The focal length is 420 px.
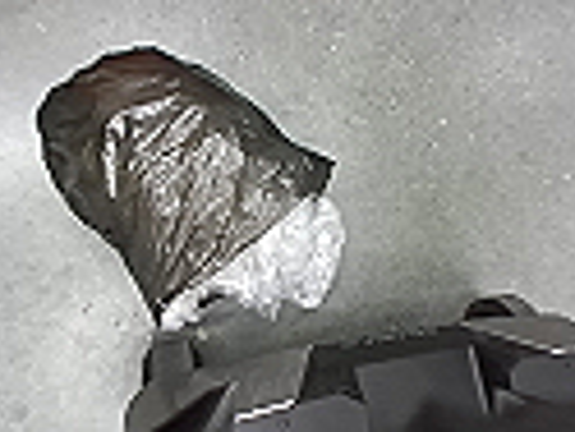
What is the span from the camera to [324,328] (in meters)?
0.723

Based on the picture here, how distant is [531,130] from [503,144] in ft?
0.282

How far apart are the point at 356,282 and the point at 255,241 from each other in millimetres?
331

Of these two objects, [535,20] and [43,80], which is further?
[535,20]

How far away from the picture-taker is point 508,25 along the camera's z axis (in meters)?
0.884

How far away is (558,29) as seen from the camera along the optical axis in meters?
0.931

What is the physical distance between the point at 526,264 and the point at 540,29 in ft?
1.706

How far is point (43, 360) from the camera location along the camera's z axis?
611 mm

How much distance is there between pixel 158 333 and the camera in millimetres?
645

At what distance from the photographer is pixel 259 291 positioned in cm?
51.7

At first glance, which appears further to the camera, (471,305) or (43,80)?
(471,305)

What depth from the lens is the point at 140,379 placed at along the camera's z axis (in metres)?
0.644

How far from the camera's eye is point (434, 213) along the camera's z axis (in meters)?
0.806

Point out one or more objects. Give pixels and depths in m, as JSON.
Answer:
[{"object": "bag", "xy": [154, 172], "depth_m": 0.441}]

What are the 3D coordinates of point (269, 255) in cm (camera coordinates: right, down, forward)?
(-2.2, 4.6, 49.2)

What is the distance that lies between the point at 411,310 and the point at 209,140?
525 mm

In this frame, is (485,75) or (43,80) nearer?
(43,80)

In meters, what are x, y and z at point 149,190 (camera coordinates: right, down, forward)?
(-0.145, -0.027, 0.441)
